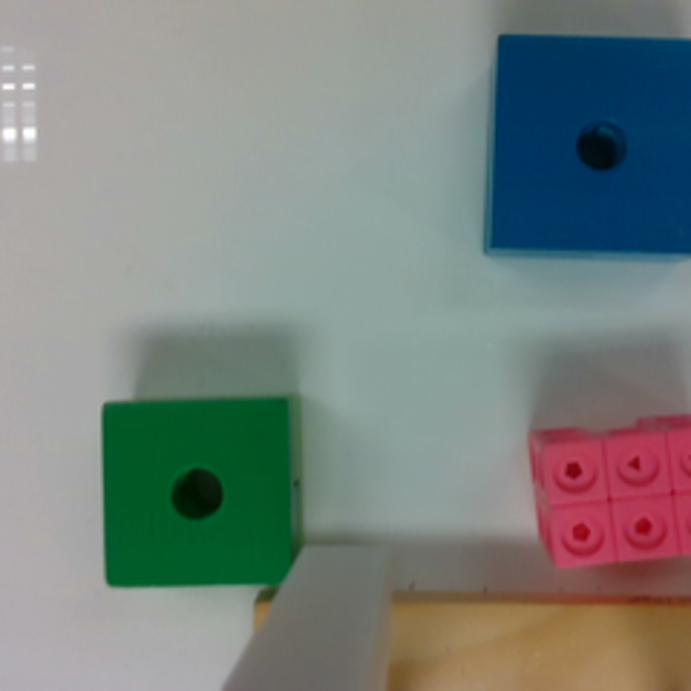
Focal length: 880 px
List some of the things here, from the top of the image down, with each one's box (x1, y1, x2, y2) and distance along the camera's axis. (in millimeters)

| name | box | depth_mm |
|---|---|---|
| green cube | [104, 397, 299, 587] | 302 |
| pink block | [605, 429, 671, 498] | 279 |
| pink block | [530, 429, 608, 507] | 280 |
| pink block | [610, 495, 679, 561] | 280 |
| pink block | [538, 501, 616, 567] | 281 |

